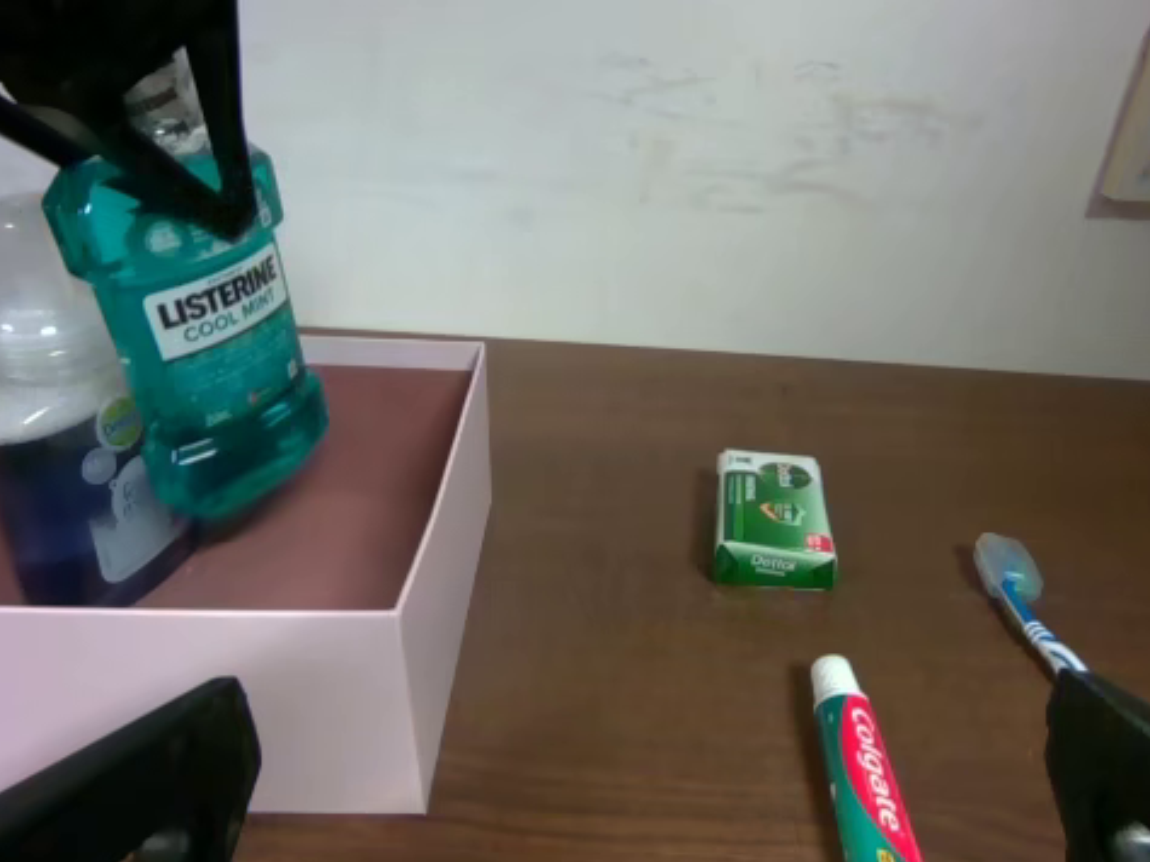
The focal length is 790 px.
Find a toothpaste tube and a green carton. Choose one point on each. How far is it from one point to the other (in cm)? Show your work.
Toothpaste tube: at (863, 785), depth ≈ 26.3 cm
Green carton: at (775, 553), depth ≈ 36.5 cm
Gap across the image ≈ 6.4 cm
Depth gap = 36.5 − 26.3 = 10.2 cm
Total distance = √(gap across the image² + depth gap²) = √(6.4² + 10.2²) = 12.0 cm
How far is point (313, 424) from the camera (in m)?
0.325
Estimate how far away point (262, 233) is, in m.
0.281
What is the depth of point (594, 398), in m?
0.546
